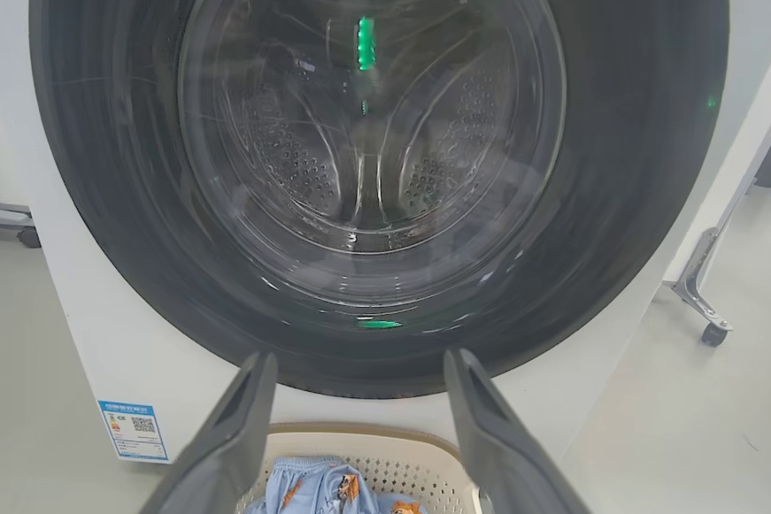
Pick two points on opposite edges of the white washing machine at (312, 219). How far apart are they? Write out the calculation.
Real size ≈ 56.3 cm
Endpoints: (35, 219), (690, 219)
Size in pixels = 690 − 35 = 655 px
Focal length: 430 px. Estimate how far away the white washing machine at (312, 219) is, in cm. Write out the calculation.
Depth = focal length × real size / size in pixels = 430 × 56.3 / 655 = 37.0 cm
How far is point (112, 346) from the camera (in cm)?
45.0
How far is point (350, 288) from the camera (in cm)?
41.7
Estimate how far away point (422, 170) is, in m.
0.393
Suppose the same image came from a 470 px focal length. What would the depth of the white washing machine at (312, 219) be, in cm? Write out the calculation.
Depth = focal length × real size / size in pixels = 470 × 56.3 / 655 = 40.4 cm
